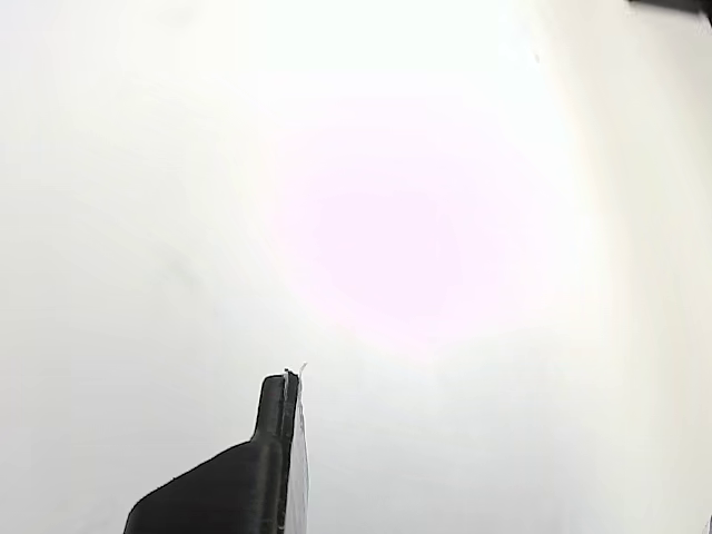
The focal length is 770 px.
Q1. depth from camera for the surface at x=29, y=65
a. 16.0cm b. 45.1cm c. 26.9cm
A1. c

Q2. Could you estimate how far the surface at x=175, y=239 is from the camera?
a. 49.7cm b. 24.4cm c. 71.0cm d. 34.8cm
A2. b

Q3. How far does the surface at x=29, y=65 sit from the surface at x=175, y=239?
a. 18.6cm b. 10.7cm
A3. b

